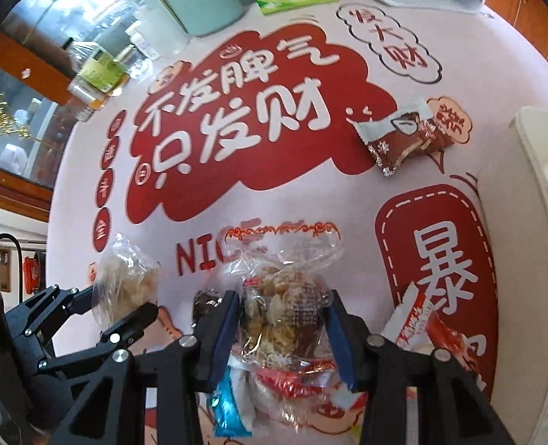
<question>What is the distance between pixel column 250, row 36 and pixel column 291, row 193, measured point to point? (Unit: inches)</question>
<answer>10.5 in</answer>
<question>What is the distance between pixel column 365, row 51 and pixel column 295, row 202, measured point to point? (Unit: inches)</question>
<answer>7.9 in</answer>
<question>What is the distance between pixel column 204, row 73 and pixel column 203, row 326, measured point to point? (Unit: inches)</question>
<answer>12.4 in</answer>
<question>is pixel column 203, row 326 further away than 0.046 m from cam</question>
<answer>yes</answer>
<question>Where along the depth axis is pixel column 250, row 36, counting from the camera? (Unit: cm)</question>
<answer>26.3 cm</answer>
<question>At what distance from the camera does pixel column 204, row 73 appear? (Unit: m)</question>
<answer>0.266 m</answer>
